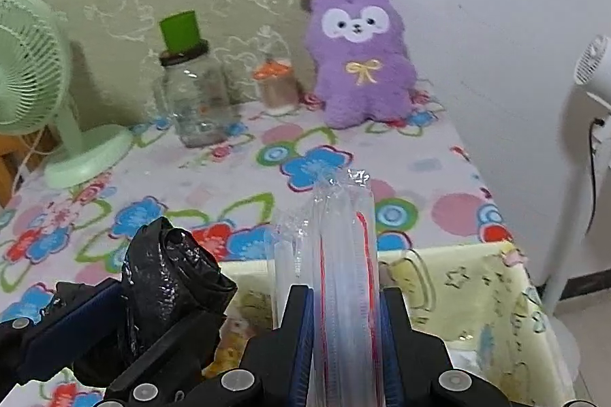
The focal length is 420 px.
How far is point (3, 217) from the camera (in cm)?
50.5
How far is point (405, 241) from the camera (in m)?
0.374
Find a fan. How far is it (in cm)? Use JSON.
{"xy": [8, 52], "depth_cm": 37.7}
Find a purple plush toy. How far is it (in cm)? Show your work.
Location: (356, 34)
Edges: (314, 61), (404, 45)
Size in pixels = √((404 − 314)² + (61 − 45)²) = 91 px
Physical size ≈ 12.6 cm
Depth = focal length × physical size ÷ size in pixels = 420 × 12.6 ÷ 91 = 58.2 cm
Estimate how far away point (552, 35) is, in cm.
63.9
